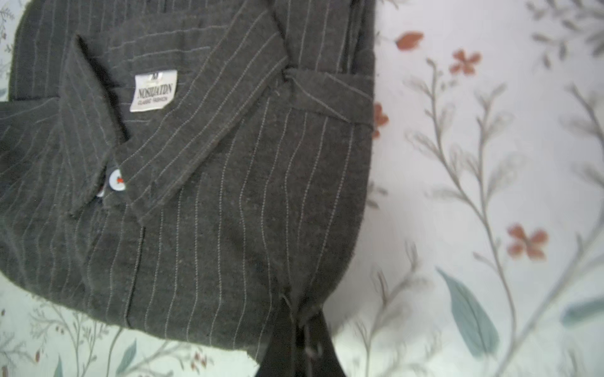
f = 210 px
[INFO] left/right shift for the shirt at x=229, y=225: left: 3.8 cm
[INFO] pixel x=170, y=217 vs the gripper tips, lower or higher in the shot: higher
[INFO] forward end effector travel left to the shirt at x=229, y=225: 2.7 cm
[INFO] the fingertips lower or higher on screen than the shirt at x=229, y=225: lower
